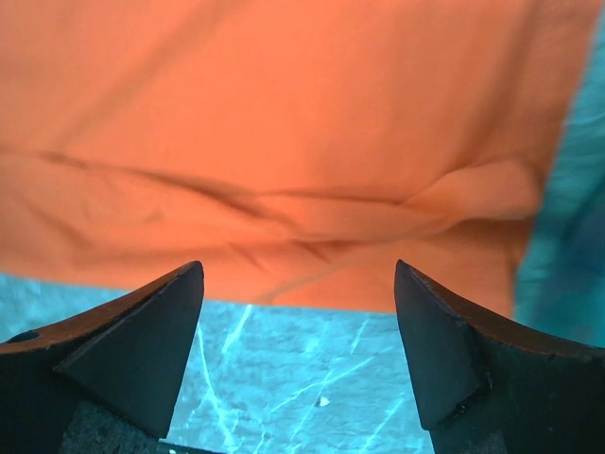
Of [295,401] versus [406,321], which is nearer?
[406,321]

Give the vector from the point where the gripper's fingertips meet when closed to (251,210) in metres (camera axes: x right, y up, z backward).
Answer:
(-0.031, 0.028, -0.083)

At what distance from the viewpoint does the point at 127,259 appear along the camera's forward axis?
0.852ft

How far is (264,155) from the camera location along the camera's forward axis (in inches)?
8.67

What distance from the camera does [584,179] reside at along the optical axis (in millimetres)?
197

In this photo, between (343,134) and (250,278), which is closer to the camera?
(343,134)

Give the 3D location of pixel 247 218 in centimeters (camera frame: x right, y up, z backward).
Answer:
(-4.0, 0.4, -23.5)

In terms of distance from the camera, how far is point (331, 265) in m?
0.236

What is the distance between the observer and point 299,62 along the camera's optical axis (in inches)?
7.90

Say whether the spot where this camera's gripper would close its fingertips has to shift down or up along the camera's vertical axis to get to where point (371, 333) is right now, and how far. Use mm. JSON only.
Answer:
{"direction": "down", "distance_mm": 54}

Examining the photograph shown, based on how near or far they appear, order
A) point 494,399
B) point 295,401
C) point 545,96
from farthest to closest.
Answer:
point 295,401, point 545,96, point 494,399

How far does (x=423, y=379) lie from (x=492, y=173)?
0.450ft

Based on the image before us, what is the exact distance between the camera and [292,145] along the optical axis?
0.215 m

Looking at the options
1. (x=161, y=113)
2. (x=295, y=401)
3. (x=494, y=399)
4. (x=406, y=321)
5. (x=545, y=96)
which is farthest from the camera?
(x=295, y=401)

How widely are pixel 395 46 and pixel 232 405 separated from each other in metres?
0.273

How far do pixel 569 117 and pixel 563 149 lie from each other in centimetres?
1.6

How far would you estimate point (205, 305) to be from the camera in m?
0.262

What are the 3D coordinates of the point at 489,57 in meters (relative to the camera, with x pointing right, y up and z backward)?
(0.090, 0.085, -0.186)

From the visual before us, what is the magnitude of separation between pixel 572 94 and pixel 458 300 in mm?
152

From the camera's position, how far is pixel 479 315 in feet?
0.294

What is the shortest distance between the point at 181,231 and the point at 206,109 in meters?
0.081

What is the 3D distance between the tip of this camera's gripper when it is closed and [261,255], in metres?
0.096

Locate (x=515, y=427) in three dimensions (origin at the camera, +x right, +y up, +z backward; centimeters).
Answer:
(3.6, -3.5, -6.4)

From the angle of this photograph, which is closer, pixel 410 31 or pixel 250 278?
pixel 410 31

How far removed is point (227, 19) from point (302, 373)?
232mm

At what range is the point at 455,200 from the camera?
0.211 m

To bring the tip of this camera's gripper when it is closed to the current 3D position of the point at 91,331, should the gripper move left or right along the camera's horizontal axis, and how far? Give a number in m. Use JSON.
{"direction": "left", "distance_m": 0.041}
